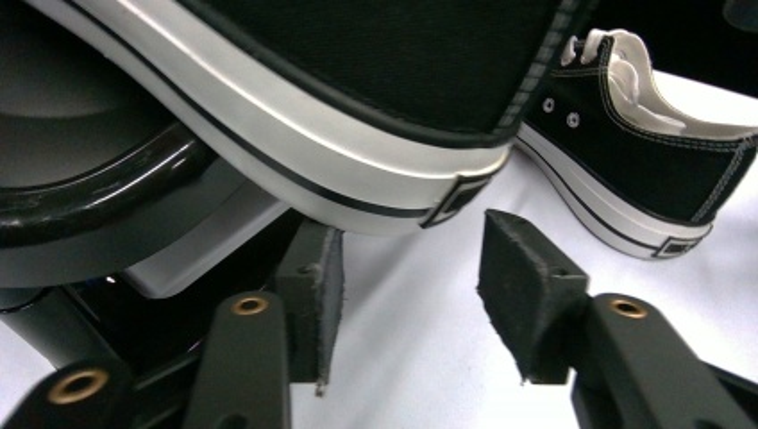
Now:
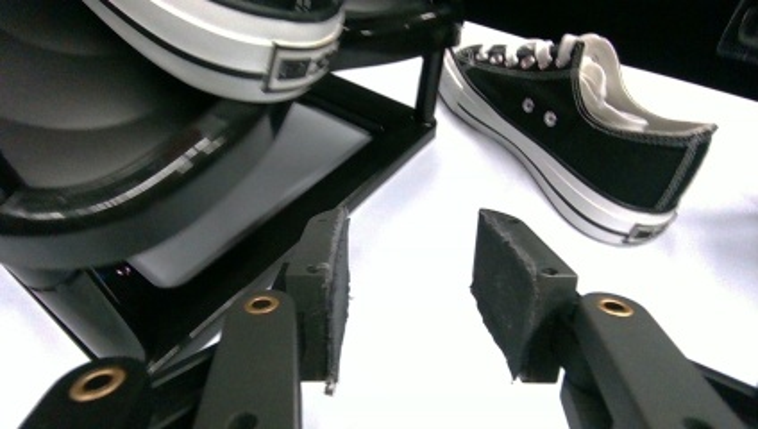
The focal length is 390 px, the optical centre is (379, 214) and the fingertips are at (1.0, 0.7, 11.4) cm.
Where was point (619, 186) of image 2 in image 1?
[651, 195]
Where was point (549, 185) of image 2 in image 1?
[572, 192]
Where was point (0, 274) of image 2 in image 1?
out of view
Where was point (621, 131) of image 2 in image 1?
[655, 134]
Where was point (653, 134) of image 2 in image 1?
[694, 138]
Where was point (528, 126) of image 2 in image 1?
[549, 128]
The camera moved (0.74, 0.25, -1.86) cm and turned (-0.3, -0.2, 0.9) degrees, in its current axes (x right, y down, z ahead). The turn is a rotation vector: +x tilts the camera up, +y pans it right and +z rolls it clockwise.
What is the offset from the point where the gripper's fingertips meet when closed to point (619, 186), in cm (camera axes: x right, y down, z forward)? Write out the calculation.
Match in image 1: (651, 195)
Lens distortion: small
Without the rotation = (651, 195) rotated by (0.3, 0.2, -0.9) degrees = (653, 189)
Parallax in x = 653 - 619 = 34 px
Pixels from centre = 653 - 379 = 274 px
Depth = (focal length * move right - pixels from centre * move ahead) / parallax = (390 * 0.74 - 274 * (-1.86)) / 34 = (288.6 - (-509.64)) / 34 = 798.24 / 34 = 23.5 cm
Right of the camera = (x - centre x) * depth / focal length = (619 - 379) * 23.5 / 390 = 14.5 cm
Down from the camera = (y - centre y) * depth / focal length = (186 - 214) * 23.5 / 390 = -1.7 cm
Offset = (right, down, depth) - fingertips = (14.5, -1.7, 23.5) - (1.0, 0.7, 11.4) = (13.5, -2.4, 12.1) cm
Between the fingers? no
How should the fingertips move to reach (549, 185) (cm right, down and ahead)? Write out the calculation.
Match in image 1: (572, 192)
Lens distortion: small
Without the rotation = (572, 192) rotated by (0.3, 0.2, -0.9) degrees = (573, 187)
Parallax in x = 573 - 549 = 24 px
Pixels from centre = 573 - 379 = 194 px
Depth = (focal length * move right - pixels from centre * move ahead) / parallax = (390 * 0.74 - 194 * (-1.86)) / 24 = (288.6 - (-360.84)) / 24 = 649.44 / 24 = 27.1 cm
Right of the camera = (x - centre x) * depth / focal length = (549 - 379) * 27.1 / 390 = 11.8 cm
Down from the camera = (y - centre y) * depth / focal length = (185 - 214) * 27.1 / 390 = -2.0 cm
Offset = (right, down, depth) - fingertips = (11.8, -2.0, 27.1) - (1.0, 0.7, 11.4) = (10.8, -2.7, 15.7) cm
Between the fingers? no
